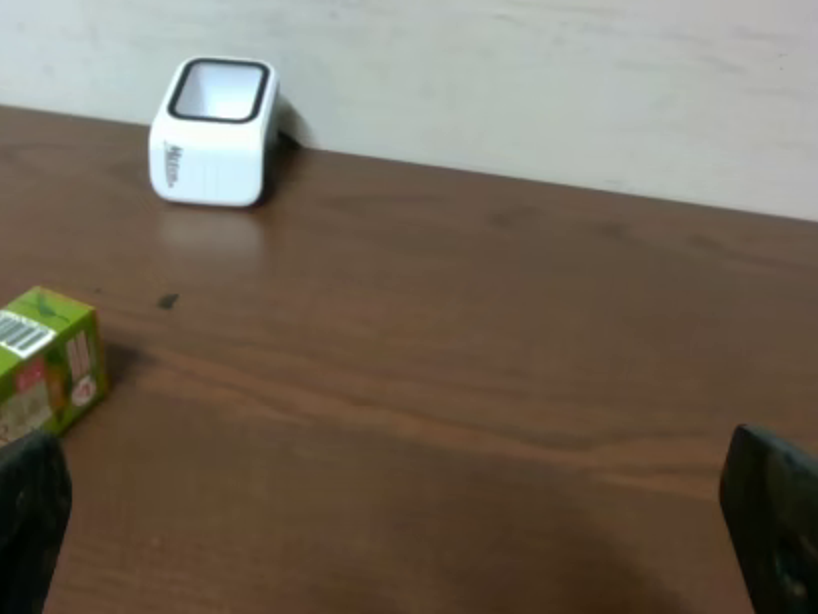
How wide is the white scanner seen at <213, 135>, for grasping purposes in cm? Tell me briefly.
Best guess: 9.1 centimetres.
